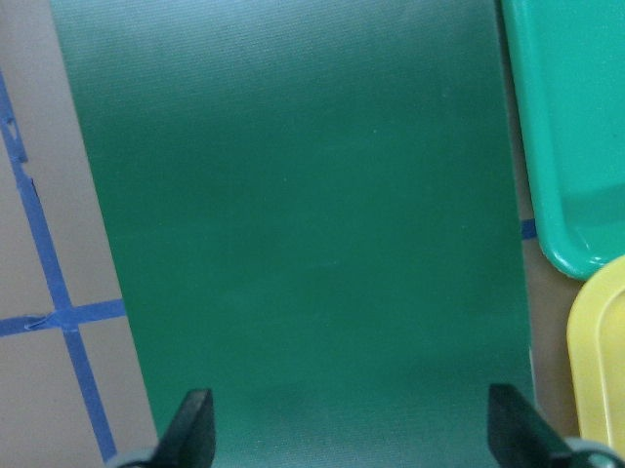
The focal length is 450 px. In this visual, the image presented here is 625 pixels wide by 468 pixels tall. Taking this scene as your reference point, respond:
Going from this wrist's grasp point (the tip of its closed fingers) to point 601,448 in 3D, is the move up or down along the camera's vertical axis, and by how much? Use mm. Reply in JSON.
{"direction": "down", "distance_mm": 43}

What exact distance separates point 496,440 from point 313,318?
0.07m

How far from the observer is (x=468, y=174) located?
15.9 cm

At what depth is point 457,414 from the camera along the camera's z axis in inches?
6.82

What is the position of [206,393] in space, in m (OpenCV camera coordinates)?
(-0.033, 0.049, 0.139)

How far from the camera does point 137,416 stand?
10.29 inches

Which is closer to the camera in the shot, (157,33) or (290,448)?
(157,33)

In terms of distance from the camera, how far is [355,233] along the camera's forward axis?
0.17 meters

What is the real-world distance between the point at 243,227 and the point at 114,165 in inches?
2.05

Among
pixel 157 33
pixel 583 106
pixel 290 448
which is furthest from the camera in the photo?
pixel 583 106

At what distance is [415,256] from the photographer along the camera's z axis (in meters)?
0.17

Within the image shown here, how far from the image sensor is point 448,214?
0.531ft

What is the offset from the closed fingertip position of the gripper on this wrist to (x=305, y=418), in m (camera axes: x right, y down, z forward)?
(-0.015, 0.015, 0.018)

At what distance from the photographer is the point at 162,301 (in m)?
0.17

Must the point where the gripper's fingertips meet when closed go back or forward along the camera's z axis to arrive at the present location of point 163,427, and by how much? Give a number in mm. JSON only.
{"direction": "forward", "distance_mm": 21}

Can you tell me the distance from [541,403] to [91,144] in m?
0.25

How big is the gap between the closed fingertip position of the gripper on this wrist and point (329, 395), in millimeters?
17

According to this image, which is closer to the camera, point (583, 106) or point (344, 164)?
point (344, 164)

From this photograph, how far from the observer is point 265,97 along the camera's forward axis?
6.31 inches

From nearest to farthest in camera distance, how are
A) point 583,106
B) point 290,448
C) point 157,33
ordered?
point 157,33
point 290,448
point 583,106

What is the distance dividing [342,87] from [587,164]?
0.14 meters

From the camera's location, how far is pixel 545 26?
0.21 metres

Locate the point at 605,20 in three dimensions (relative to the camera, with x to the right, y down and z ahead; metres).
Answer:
(0.136, -0.100, 0.210)

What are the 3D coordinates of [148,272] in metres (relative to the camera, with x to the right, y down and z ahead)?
(-0.063, 0.015, 0.172)

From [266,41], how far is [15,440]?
27.6 centimetres

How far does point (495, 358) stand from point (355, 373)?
5.2 cm
